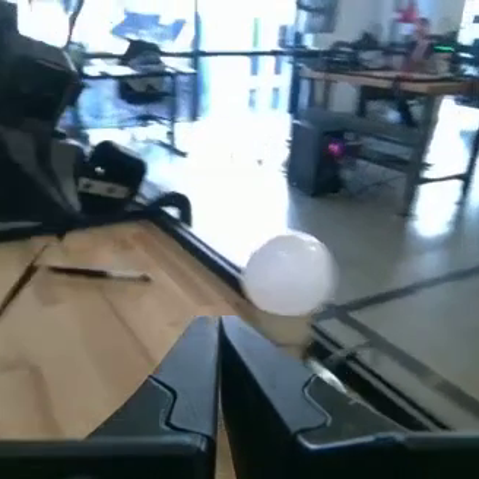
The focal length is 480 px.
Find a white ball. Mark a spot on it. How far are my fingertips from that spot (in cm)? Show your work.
Where the fingertips would meet: at (225, 340), depth: about 10.9 cm
White ball: at (288, 276), depth: about 29.6 cm
Forward = object depth - fingertip depth = 29.6 - 10.9 = 18.7 cm
Right of the fingertips: about 5.7 cm
Down from the fingertips: about -0.8 cm
Straight-line distance = sqrt(forward^2 + right^2 + down^2) = sqrt(18.7^2 + 5.7^2 + (-0.8)^2) = 19.6 cm
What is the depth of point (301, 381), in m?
0.073
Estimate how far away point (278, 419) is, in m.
0.066
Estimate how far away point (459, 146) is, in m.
3.564
